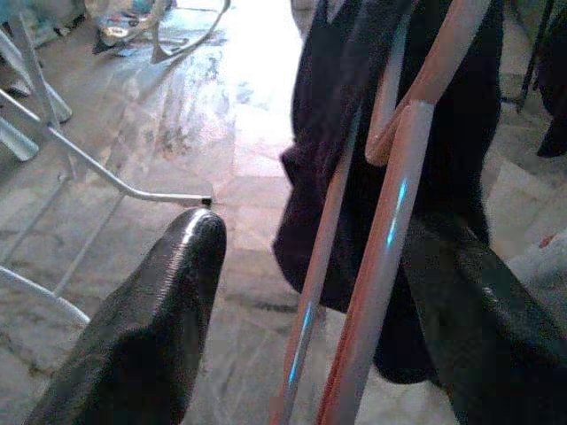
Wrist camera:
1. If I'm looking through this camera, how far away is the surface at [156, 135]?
Approximately 53.6 in.
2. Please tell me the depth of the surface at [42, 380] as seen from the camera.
Approximately 33.9 in.
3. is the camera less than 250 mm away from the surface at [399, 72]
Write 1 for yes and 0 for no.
1
